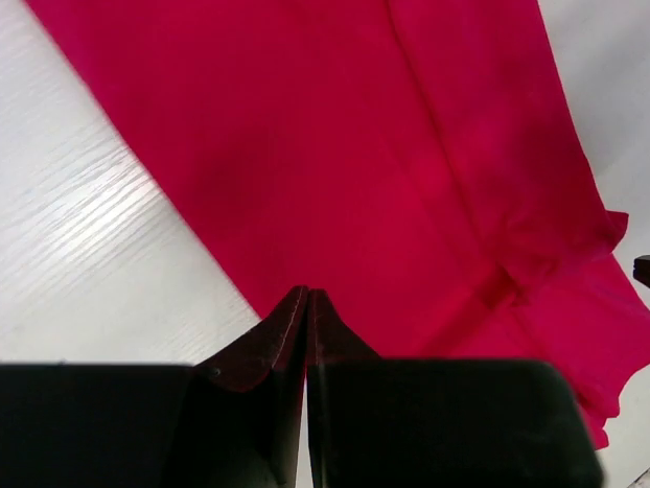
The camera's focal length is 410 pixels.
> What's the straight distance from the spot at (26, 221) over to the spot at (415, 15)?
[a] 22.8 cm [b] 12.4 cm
[a] 22.8 cm
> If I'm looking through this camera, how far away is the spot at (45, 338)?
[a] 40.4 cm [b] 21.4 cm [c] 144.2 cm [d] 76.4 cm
[b] 21.4 cm
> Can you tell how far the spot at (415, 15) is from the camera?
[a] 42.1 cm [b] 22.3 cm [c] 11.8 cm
[b] 22.3 cm
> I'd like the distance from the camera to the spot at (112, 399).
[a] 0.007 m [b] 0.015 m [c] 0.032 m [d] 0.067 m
[c] 0.032 m
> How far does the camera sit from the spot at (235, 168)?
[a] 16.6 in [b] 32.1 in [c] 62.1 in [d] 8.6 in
[d] 8.6 in
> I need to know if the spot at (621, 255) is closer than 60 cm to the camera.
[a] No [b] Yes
[b] Yes
